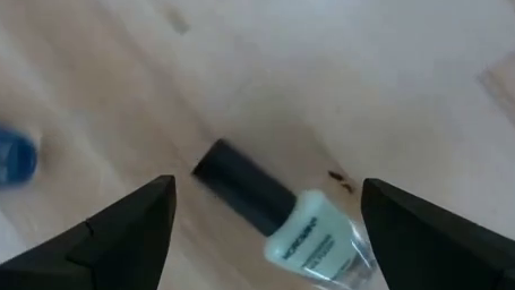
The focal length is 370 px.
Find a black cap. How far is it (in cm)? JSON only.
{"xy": [255, 195], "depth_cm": 12.0}
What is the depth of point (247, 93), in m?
0.123
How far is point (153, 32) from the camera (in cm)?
12.3
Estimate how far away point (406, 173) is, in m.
0.122
